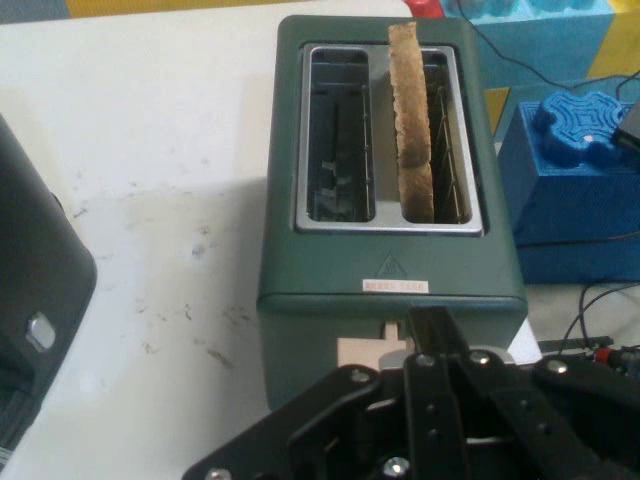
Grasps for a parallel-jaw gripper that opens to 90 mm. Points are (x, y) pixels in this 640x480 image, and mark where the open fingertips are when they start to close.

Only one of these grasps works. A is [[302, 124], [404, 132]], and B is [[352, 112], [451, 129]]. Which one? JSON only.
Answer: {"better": "B", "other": "finger_hits_object"}

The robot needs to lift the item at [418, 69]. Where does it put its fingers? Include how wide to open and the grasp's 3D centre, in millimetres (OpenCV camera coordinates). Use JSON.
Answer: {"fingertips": [[363, 117], [436, 113]], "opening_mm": 38, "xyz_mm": [40, -64, 310]}

